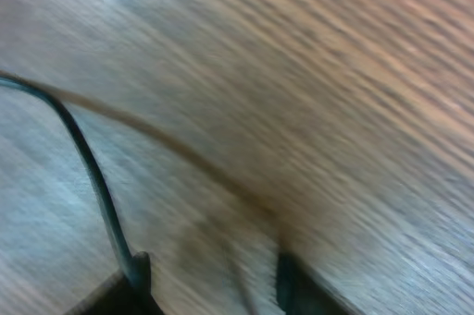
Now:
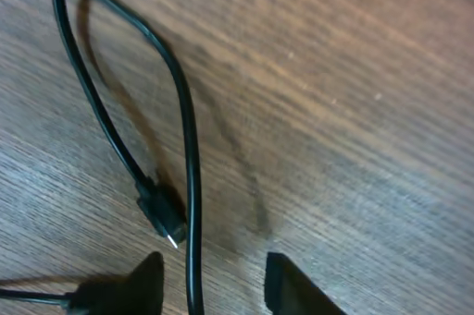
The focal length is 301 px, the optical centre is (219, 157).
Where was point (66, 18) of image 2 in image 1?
moved
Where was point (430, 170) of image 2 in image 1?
out of view
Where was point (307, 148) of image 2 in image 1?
[413, 155]
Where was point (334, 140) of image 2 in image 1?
[448, 151]
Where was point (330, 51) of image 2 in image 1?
[459, 47]
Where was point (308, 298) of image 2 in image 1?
on the gripper
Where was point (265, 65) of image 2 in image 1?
[379, 55]
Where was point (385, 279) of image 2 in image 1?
out of view
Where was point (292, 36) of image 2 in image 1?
[416, 27]
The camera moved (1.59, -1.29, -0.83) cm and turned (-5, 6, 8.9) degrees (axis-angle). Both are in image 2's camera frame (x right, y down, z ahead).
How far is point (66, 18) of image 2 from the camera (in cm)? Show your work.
In image 1: it moved, so can't triangulate
Estimated depth ≈ 8.9 cm
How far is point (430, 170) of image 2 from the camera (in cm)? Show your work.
In image 1: out of view, so can't triangulate
Estimated depth ≈ 9.6 cm
